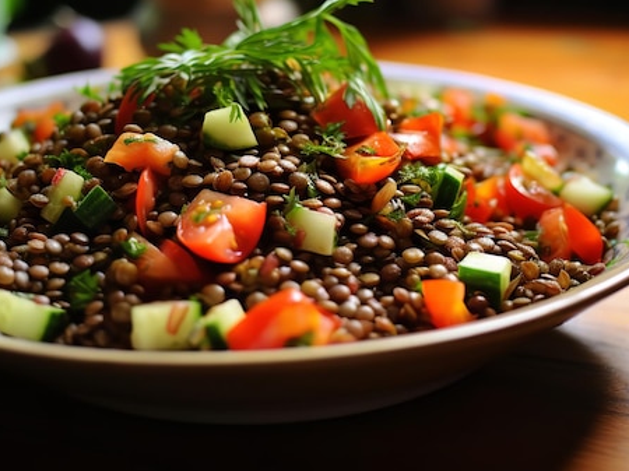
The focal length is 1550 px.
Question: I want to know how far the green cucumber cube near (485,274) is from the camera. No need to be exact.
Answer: 50 centimeters

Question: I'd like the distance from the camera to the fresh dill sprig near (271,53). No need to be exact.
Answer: 56 centimeters

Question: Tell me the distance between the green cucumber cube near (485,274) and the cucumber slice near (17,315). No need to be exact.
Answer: 15 centimeters

